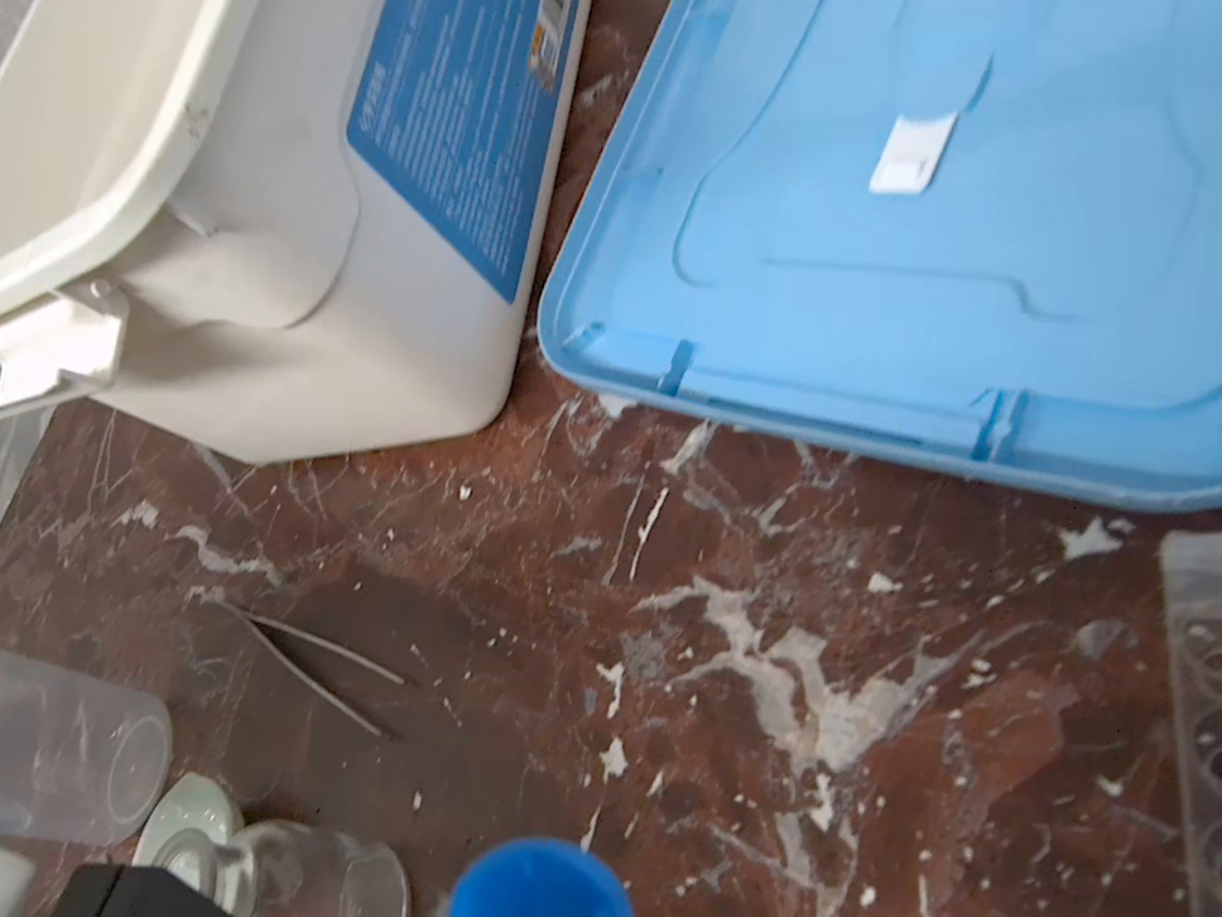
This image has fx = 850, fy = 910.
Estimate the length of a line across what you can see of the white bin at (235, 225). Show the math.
Physical size: about 26.8 cm
Edge pixels: (25, 19), (561, 132)
Size in the image = sqrt((561 - 25)^2 + (132 - 19)^2) = 548 px
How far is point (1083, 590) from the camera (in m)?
0.209
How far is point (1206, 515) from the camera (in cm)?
20.0
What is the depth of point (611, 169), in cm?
35.7
